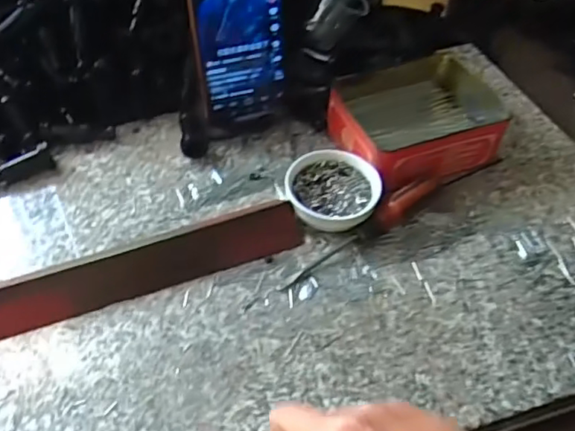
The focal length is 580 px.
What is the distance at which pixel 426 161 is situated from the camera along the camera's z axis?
48.4 cm

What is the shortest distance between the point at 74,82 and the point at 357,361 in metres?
0.341

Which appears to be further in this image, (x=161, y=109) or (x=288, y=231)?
(x=161, y=109)

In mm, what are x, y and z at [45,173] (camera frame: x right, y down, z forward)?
(-218, -38, 496)

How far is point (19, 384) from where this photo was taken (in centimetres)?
36.9

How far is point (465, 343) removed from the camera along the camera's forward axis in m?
0.414

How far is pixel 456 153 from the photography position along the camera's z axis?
490 millimetres

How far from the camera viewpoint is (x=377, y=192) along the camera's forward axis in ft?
1.534

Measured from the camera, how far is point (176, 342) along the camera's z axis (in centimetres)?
39.7

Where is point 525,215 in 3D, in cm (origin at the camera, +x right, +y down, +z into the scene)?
(18.6, 0.0, 49.4)

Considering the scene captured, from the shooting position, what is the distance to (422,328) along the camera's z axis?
41.9 centimetres

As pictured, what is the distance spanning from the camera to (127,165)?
1.664 feet

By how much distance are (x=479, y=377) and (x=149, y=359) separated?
218mm

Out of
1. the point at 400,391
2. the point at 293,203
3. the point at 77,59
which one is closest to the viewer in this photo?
the point at 400,391

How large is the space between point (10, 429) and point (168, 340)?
4.58 inches

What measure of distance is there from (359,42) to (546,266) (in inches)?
10.50

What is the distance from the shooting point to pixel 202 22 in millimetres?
474

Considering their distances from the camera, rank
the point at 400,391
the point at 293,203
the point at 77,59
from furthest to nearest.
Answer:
the point at 77,59 > the point at 293,203 > the point at 400,391

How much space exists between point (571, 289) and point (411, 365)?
138 mm

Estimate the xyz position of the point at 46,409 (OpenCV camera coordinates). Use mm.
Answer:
(-158, 127, 360)

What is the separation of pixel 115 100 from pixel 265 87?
0.145m

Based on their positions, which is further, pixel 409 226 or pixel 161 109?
pixel 161 109
